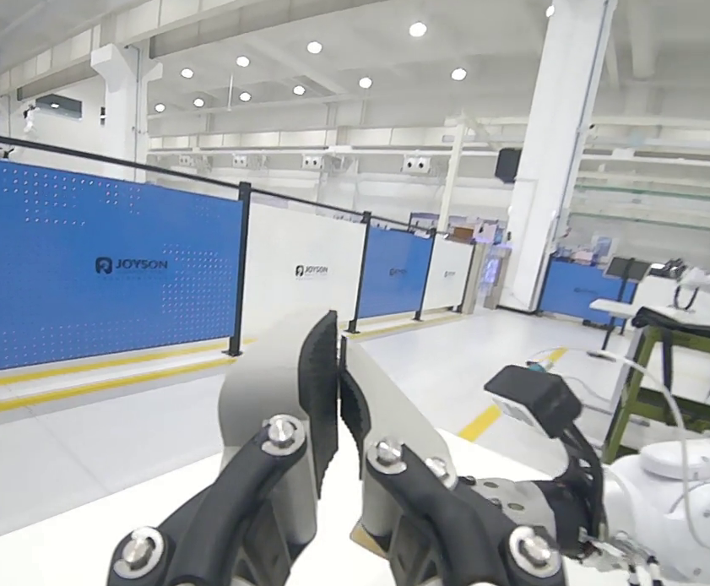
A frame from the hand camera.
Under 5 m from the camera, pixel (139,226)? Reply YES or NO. YES.
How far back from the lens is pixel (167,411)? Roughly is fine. 1.9 m.
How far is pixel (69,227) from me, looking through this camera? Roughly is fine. 1.9 m.
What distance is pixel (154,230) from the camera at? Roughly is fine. 2.3 m.
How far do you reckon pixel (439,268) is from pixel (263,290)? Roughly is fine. 2.7 m.
